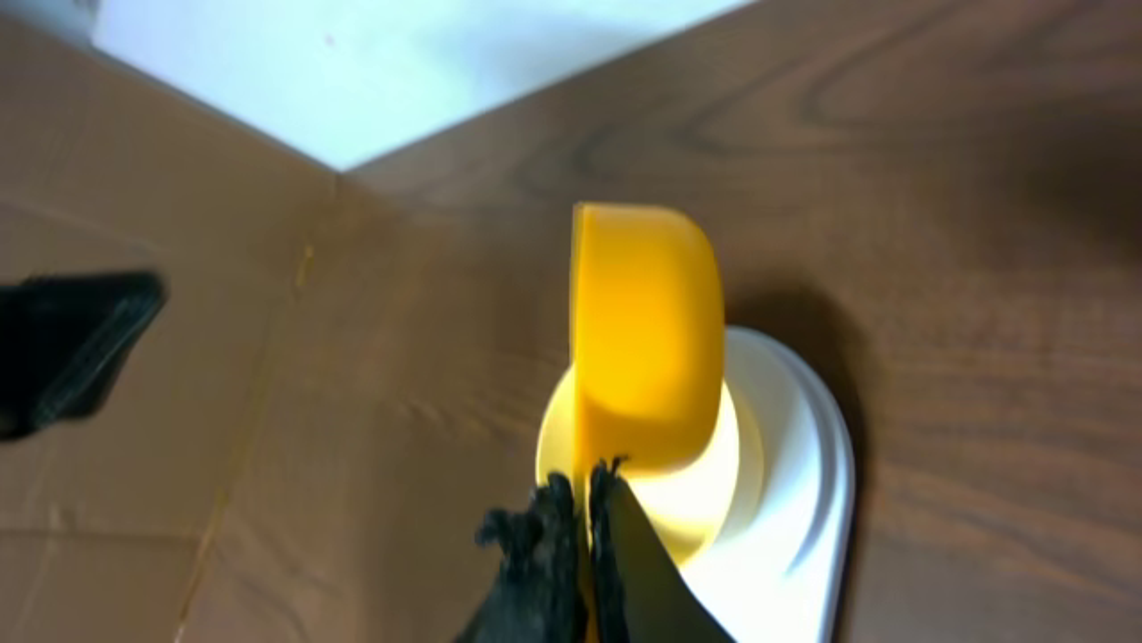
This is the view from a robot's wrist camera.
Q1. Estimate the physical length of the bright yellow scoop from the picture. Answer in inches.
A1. 2.1

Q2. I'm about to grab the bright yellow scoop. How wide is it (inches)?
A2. 1.2

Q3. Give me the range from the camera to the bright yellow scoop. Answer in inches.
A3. 4.3

